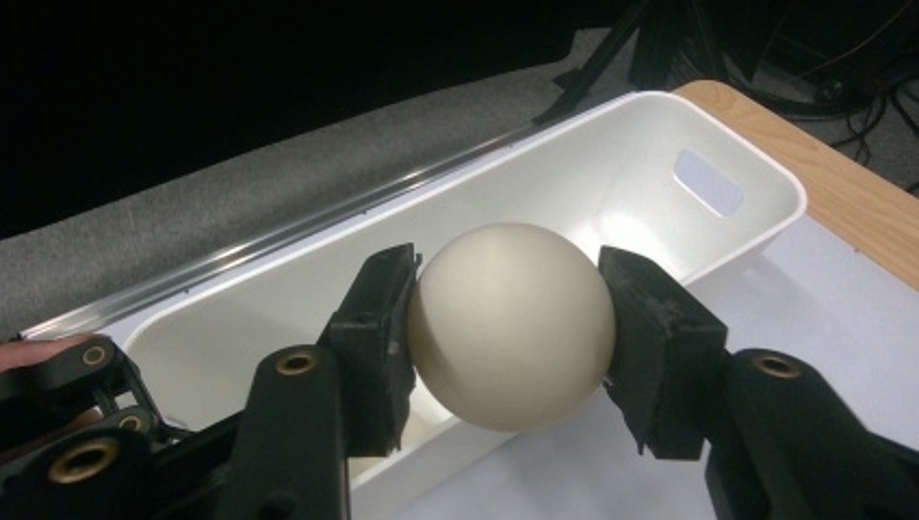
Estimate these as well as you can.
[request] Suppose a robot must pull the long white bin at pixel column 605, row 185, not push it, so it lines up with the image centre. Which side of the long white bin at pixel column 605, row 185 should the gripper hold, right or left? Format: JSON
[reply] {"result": "left"}
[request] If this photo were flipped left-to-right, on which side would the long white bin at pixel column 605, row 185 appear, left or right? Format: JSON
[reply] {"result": "left"}
